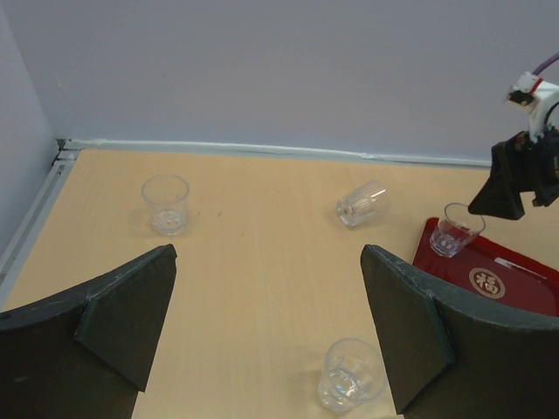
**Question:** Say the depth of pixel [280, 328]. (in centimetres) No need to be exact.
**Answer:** About 43 centimeters.

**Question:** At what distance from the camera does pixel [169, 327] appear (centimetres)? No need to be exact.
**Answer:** About 41 centimeters.

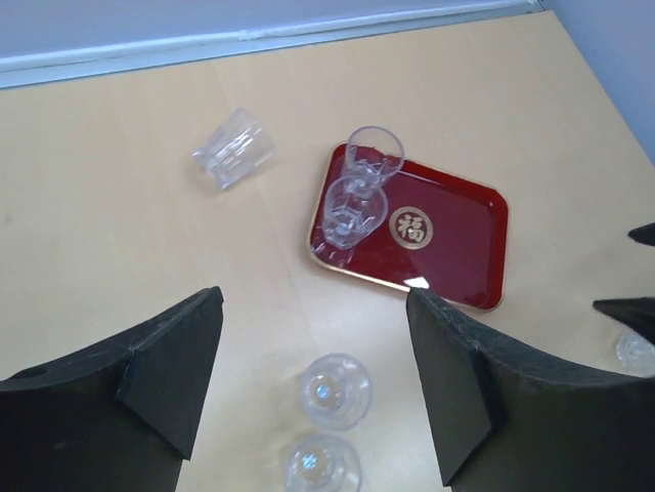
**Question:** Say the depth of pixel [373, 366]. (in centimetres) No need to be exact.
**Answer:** About 43 centimeters.

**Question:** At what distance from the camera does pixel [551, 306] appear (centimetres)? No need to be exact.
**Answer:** About 50 centimeters.

